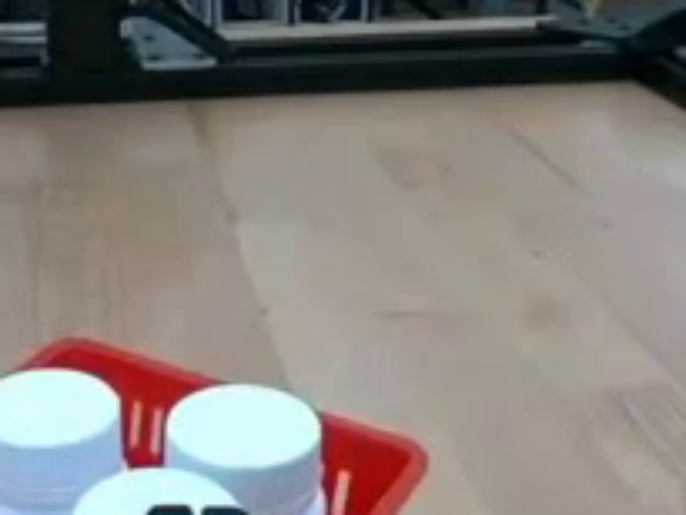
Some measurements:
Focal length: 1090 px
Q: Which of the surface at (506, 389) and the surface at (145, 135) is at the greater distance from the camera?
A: the surface at (145, 135)
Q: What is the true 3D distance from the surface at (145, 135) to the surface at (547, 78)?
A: 0.285m
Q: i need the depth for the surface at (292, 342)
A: 0.443m
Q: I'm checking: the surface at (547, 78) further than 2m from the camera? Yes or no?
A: no
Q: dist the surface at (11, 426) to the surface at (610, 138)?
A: 0.520m
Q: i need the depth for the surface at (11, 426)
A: 0.240m
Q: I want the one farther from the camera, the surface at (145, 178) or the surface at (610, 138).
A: the surface at (610, 138)
